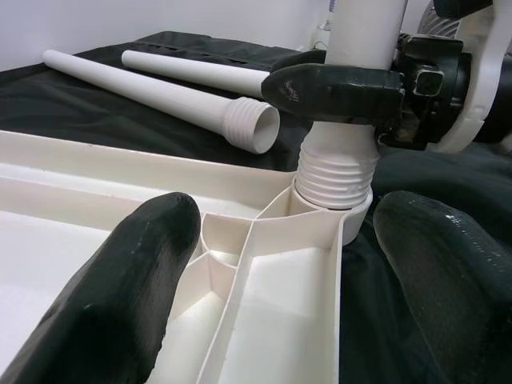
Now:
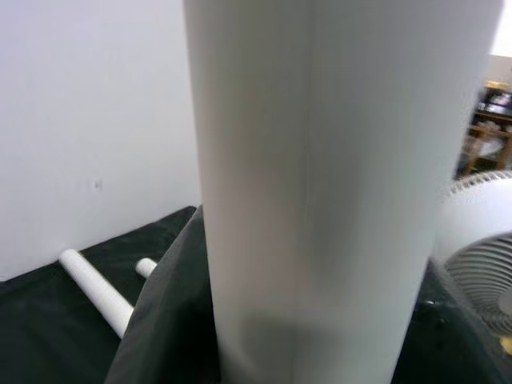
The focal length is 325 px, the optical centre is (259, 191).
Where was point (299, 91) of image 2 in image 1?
out of view
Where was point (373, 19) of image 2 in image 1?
out of view
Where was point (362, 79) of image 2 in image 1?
out of view
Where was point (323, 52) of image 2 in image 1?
out of view
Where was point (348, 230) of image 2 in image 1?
out of view
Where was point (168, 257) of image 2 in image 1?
on the gripper
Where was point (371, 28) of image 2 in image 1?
out of view
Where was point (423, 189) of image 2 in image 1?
out of view
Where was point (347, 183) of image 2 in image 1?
out of view
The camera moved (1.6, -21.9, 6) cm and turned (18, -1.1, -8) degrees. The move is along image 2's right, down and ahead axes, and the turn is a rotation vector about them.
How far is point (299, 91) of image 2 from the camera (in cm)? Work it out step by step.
Same point in image 1: out of view, so can't triangulate
Depth by eye: about 4.5 cm
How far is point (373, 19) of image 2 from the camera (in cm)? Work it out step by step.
Same point in image 1: out of view, so can't triangulate
Depth by eye: about 4.0 cm
